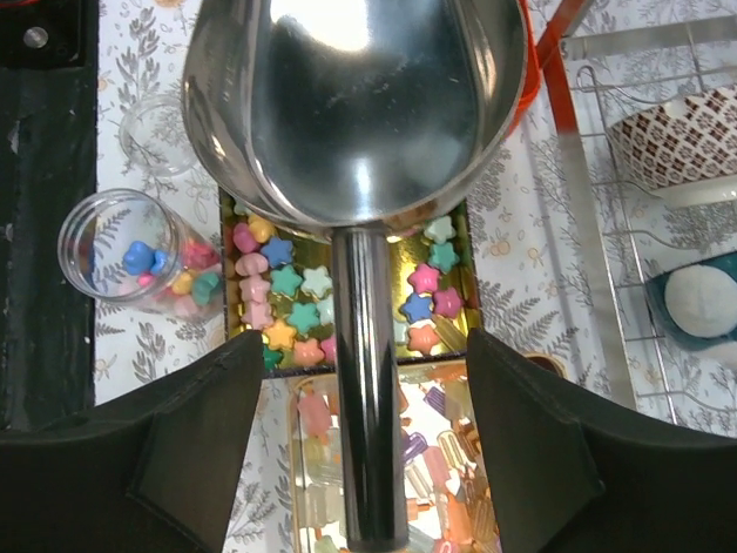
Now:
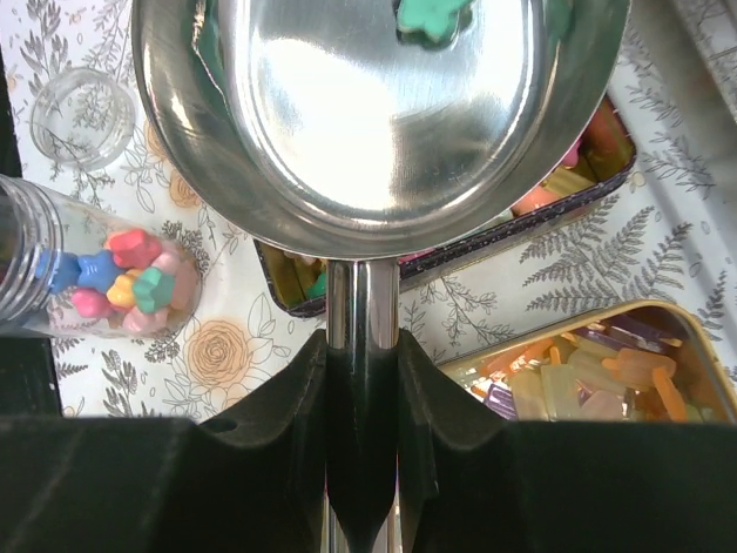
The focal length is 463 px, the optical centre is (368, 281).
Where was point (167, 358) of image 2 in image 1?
[193, 339]
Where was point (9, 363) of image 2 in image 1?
[54, 313]
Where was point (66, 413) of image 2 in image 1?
[97, 364]
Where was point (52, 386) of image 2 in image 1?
[87, 340]
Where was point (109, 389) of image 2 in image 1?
[140, 352]
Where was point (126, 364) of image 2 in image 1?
[158, 336]
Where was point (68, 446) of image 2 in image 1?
on the gripper
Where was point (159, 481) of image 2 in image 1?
on the gripper
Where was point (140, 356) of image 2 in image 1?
[171, 332]
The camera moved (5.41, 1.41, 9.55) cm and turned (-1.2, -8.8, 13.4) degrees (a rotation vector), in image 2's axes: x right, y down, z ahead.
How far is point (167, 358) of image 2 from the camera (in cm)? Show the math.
Match in image 1: (193, 339)
Lens distortion: small
With the camera's turn undone = (193, 339) rotated by (1.2, 8.8, -13.4) degrees = (286, 356)
Parallax in x = 286 - 167 = 119 px
Pixels from centre = 286 - 368 = -82 px
Depth = (focal length * move right - pixels from centre * move ahead) / parallax = (463 * 5.41 - (-82) * 9.55) / 119 = (2504.83 - (-783.1)) / 119 = 3287.93 / 119 = 27.6 cm
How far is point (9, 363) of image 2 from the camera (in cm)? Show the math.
Match in image 1: (54, 313)
Lens distortion: small
With the camera's turn undone = (54, 313) rotated by (1.2, 8.8, -13.4) degrees = (162, 359)
Parallax in x = 162 - 9 = 153 px
Pixels from centre = 162 - 368 = -206 px
Depth = (focal length * move right - pixels from centre * move ahead) / parallax = (463 * 5.41 - (-206) * 9.55) / 153 = (2504.83 - (-1967.3)) / 153 = 4472.13 / 153 = 29.2 cm
